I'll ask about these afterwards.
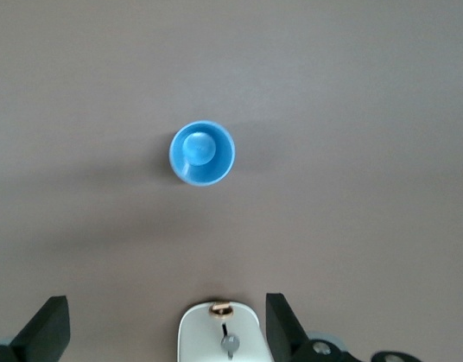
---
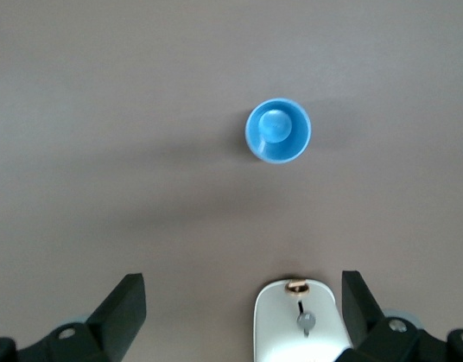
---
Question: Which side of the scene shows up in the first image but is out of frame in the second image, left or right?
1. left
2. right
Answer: 2

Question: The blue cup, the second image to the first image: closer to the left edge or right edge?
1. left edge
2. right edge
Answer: 1

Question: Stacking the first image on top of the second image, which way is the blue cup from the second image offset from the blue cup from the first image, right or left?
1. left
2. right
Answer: 2

